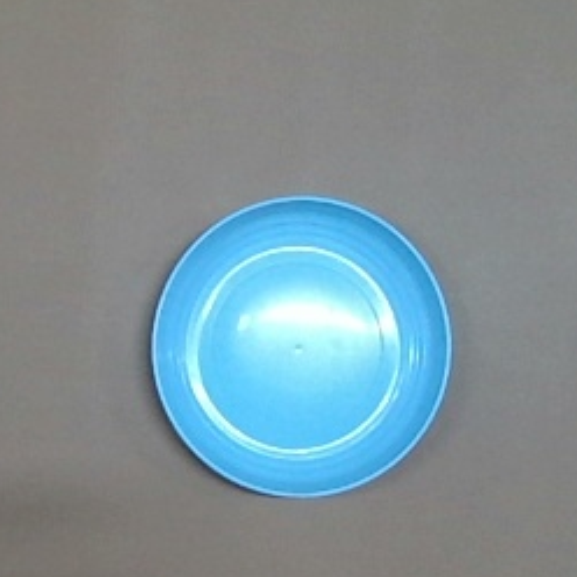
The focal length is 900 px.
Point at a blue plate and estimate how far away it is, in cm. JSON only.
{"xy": [303, 322], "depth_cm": 60.9}
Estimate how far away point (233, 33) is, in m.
0.60
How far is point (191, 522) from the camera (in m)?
0.62
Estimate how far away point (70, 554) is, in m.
0.62
